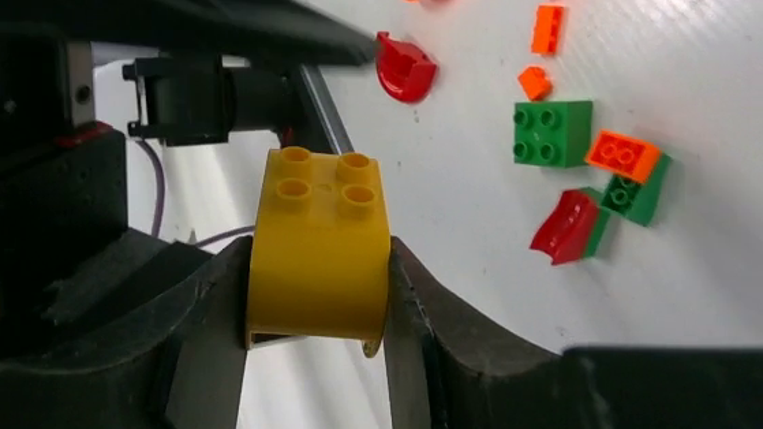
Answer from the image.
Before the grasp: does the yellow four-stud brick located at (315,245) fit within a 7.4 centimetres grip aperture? Yes
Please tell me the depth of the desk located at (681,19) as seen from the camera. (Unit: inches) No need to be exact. 9
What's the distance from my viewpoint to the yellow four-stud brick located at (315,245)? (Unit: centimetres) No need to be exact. 13
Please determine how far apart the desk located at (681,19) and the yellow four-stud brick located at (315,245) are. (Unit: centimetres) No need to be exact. 19
